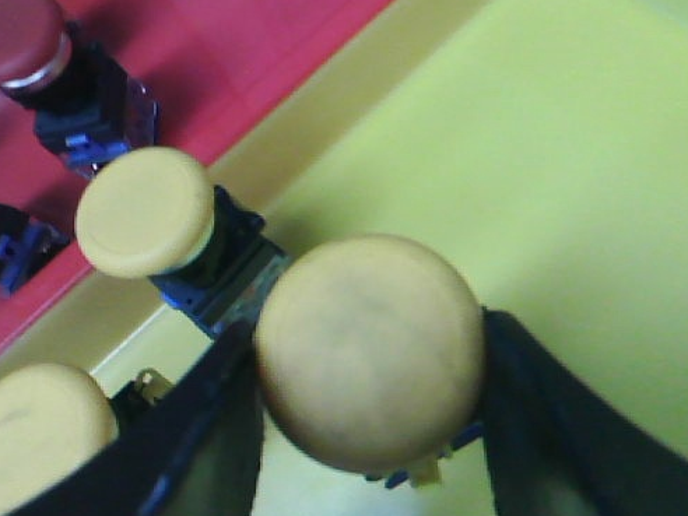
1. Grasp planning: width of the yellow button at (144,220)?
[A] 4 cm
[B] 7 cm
A
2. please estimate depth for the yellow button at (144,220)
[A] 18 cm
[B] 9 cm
A
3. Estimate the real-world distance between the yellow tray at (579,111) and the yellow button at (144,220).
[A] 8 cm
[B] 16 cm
B
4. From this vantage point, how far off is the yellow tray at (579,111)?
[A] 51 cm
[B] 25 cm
B
